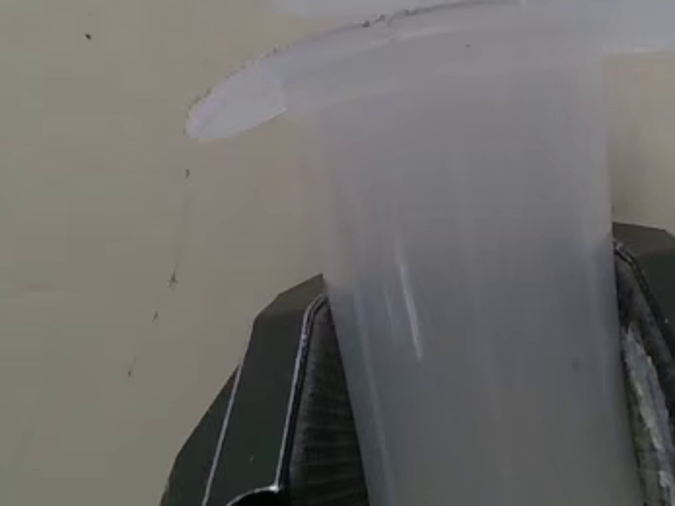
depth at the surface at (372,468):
8.4 centimetres
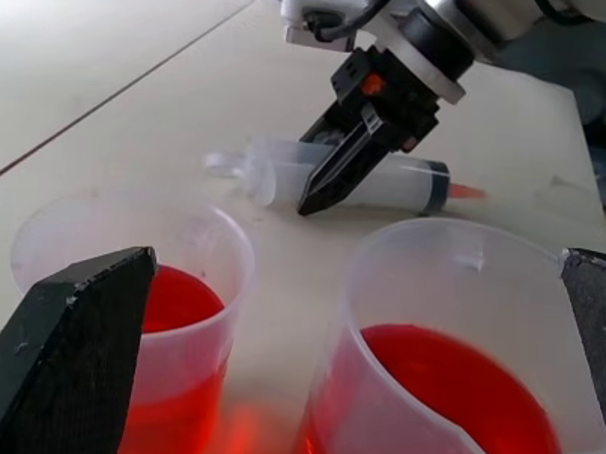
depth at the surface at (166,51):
53.6 centimetres
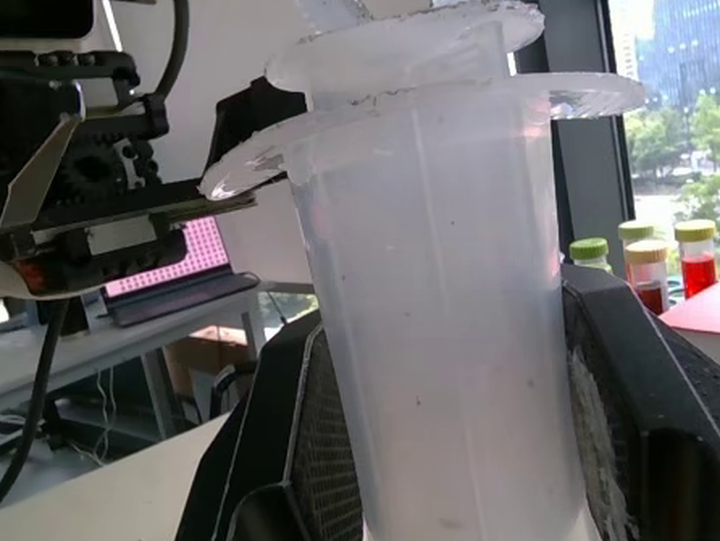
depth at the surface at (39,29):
14.9 centimetres
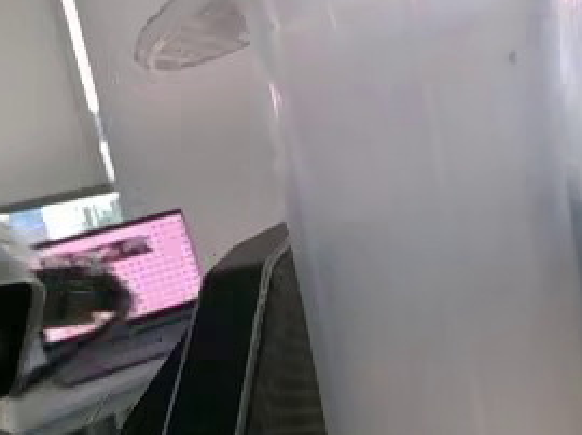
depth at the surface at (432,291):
7.8 centimetres
